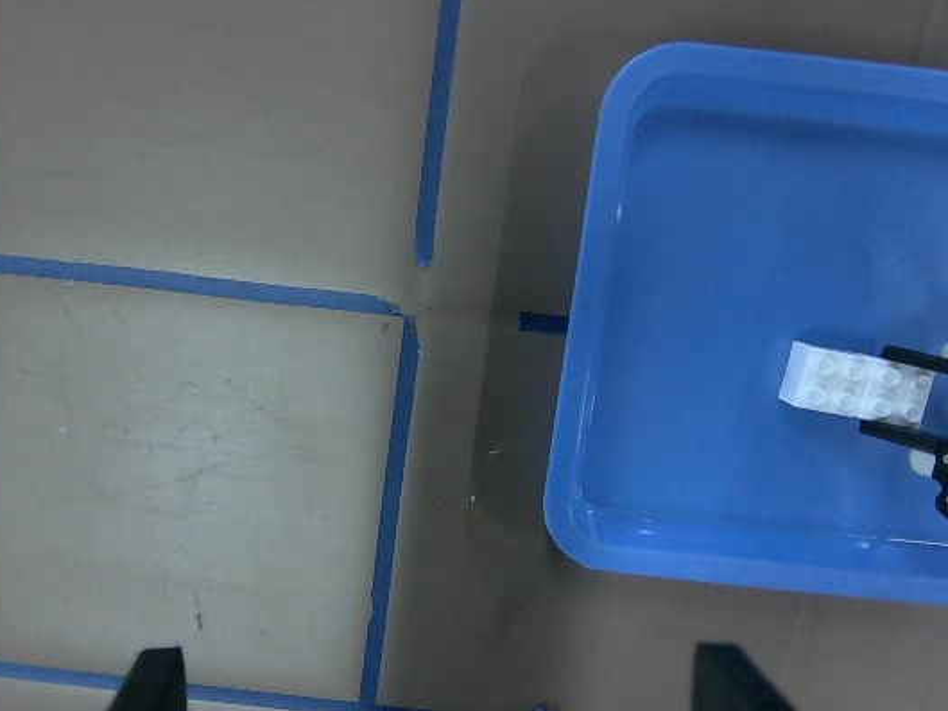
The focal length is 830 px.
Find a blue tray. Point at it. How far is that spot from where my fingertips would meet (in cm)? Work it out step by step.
Where the fingertips would meet: pixel (443, 653), depth ≈ 16.0 cm
Blue tray: pixel (766, 210), depth ≈ 43.1 cm
Forward = object depth - fingertip depth = 43.1 - 16.0 = 27.1 cm
Right of the fingertips ≈ 18.8 cm
Down from the fingertips ≈ -13.2 cm
Distance = √(forward² + right² + down²) = √(27.1² + 18.8² + (-13.2)²) = 35.5 cm
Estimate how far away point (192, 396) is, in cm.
45.8
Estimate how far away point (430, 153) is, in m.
0.432
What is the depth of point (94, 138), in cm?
43.5
